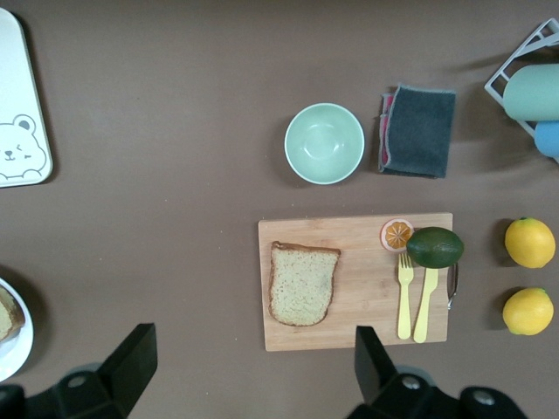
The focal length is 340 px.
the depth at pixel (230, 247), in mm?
Approximately 587 mm.
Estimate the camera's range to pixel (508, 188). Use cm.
It's about 57.4 cm away.
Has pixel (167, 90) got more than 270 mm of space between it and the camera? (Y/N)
Y
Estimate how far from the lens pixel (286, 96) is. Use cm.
Maybe 54.5 cm.
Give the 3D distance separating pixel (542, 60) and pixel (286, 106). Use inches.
Best guess: 16.5 in.
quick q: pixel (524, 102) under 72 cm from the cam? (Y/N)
Y
